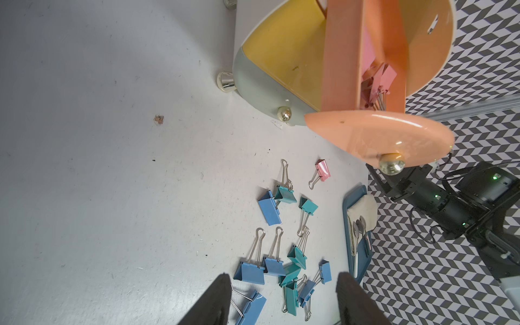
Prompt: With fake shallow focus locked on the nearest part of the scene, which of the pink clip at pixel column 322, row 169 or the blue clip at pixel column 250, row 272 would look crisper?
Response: the blue clip

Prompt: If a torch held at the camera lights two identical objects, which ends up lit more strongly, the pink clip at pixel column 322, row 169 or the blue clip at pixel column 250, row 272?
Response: the blue clip

